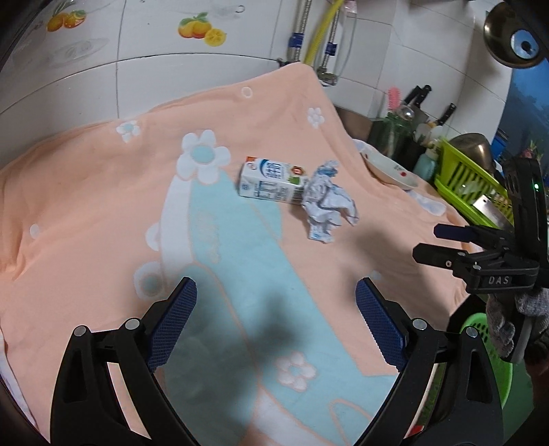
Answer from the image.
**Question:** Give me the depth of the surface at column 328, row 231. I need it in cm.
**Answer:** 29.5

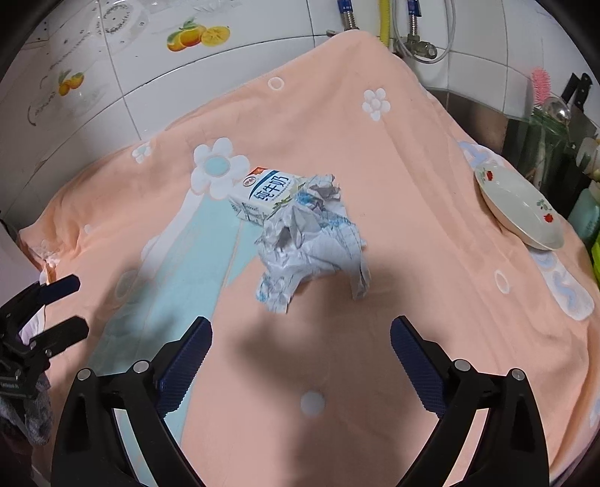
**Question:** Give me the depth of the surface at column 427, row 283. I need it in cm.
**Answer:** 19.1

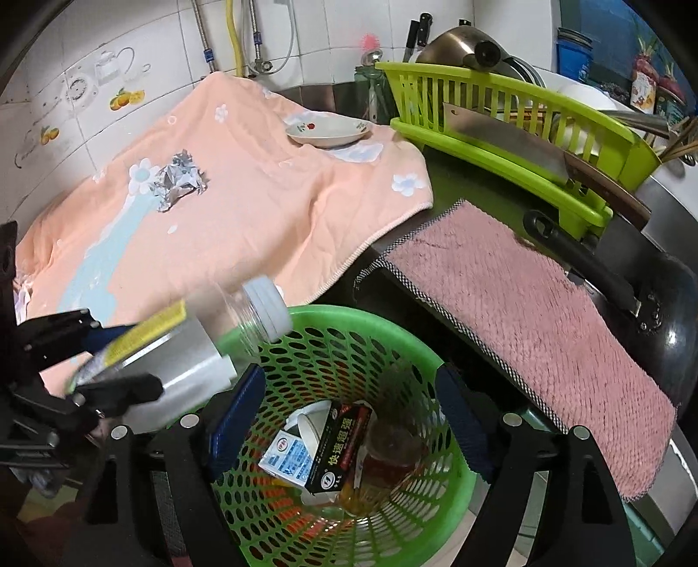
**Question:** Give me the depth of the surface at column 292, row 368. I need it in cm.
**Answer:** 31.3

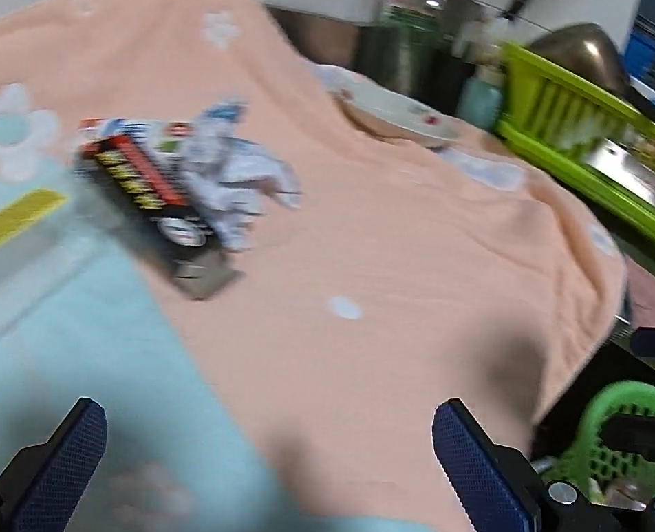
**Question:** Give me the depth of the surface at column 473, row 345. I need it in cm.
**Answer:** 27.5

